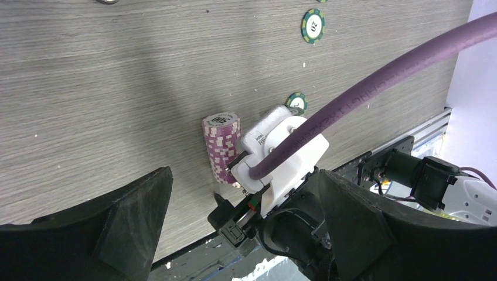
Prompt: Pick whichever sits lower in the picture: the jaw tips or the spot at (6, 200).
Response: The spot at (6, 200).

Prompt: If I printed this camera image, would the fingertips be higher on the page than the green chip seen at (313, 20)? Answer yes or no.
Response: No.

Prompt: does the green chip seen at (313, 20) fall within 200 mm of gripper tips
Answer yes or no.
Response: No.

